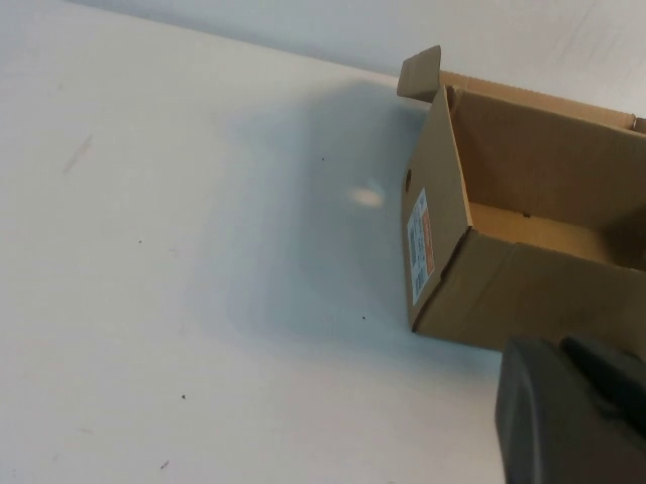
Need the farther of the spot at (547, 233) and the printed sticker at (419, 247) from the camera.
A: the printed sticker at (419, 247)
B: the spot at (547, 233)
B

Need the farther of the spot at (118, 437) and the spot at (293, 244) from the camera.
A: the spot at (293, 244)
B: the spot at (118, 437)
A

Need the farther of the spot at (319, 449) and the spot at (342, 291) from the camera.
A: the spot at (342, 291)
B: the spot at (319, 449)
A

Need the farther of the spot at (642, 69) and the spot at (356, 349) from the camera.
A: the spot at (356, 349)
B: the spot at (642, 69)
B

